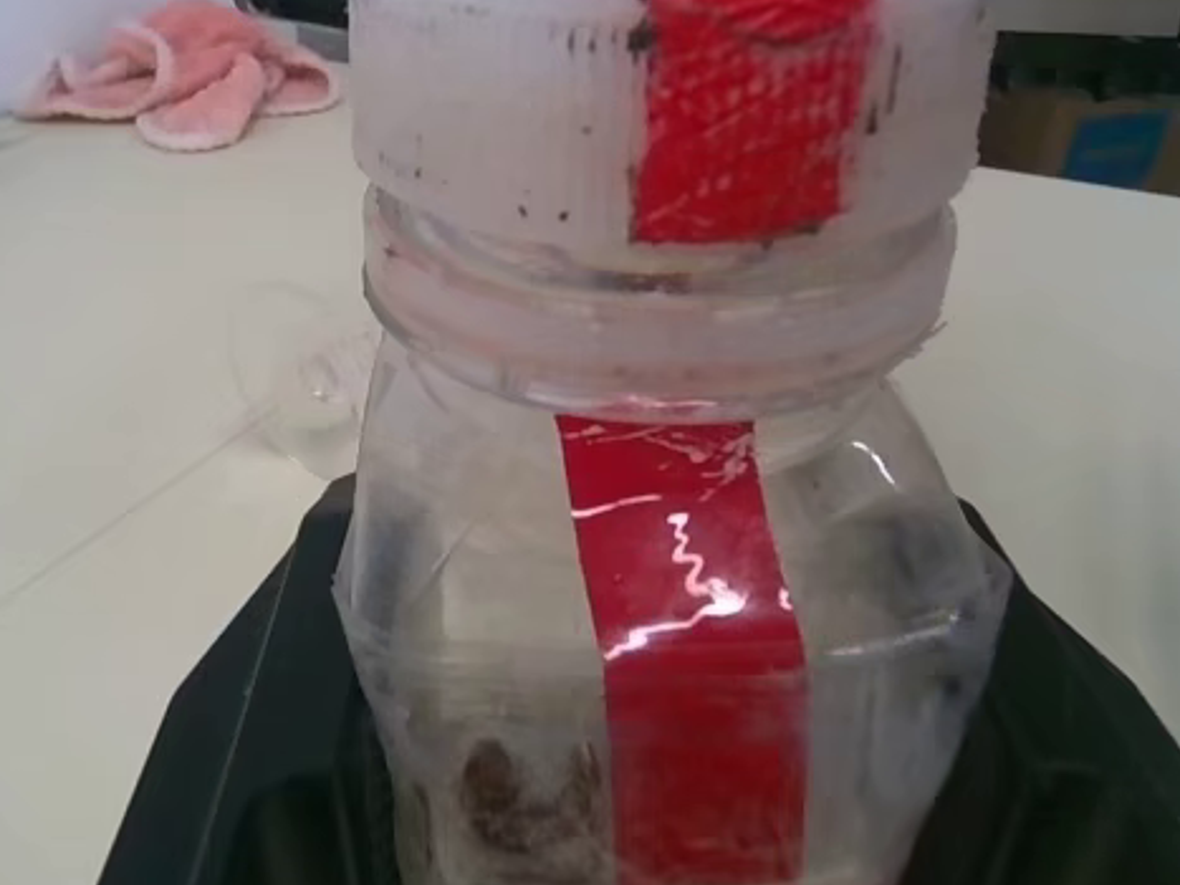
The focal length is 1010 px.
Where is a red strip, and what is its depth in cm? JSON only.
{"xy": [696, 625], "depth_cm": 5.7}
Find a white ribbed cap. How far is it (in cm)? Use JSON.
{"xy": [516, 152], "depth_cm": 5.5}
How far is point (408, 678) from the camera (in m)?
0.060
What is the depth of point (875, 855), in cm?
6.4
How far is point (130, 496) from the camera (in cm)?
32.0
